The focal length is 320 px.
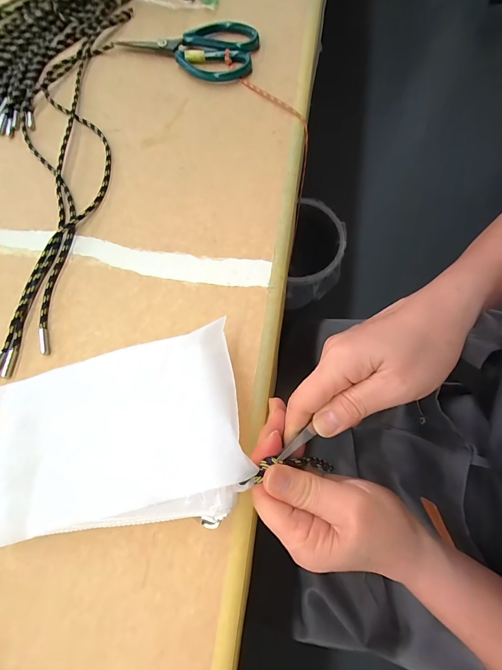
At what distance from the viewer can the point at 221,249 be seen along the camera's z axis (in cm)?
30.8

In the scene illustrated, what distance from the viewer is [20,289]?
30.7 cm

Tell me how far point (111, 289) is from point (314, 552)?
267 millimetres

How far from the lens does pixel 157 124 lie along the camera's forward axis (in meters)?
0.37

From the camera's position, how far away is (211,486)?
19.9 cm

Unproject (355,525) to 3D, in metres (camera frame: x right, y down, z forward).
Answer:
(0.063, 0.115, 0.192)

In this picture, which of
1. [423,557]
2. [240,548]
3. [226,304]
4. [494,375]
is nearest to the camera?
[423,557]

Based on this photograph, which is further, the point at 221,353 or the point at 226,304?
the point at 226,304

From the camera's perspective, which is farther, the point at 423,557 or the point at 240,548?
the point at 240,548

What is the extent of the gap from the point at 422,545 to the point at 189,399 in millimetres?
177

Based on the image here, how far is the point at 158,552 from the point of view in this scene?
0.740 feet

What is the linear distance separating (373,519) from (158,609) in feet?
0.52

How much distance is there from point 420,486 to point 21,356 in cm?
40.3

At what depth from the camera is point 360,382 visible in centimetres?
21.0

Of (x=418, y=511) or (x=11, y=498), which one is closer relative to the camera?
(x=11, y=498)

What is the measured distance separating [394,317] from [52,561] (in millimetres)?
295

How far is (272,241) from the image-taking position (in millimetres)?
307

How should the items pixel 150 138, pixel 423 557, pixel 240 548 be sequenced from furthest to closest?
pixel 150 138
pixel 240 548
pixel 423 557

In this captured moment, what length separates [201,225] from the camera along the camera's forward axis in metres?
0.32

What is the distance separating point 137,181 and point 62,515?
317 millimetres

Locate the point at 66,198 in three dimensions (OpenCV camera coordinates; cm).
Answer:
(-19.4, -14.3, 33.5)

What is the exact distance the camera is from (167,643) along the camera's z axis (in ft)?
0.69

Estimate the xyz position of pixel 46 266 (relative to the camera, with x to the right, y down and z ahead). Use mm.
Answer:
(-198, -66, 309)
